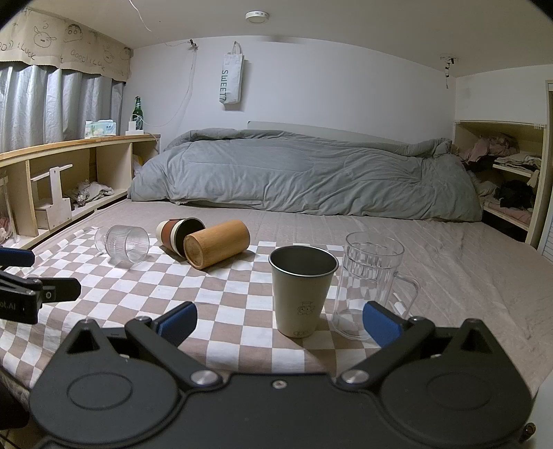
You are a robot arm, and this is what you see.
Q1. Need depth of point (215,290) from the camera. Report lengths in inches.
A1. Looks like 15.8 in.

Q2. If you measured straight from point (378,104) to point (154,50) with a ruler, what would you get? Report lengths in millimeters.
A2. About 1465 mm.

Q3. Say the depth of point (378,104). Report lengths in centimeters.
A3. It's about 133.4 cm away.

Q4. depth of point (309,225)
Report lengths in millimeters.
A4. Roughly 962 mm.

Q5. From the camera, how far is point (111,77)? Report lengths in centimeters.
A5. It's about 105.1 cm away.

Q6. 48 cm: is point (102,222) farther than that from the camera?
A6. yes

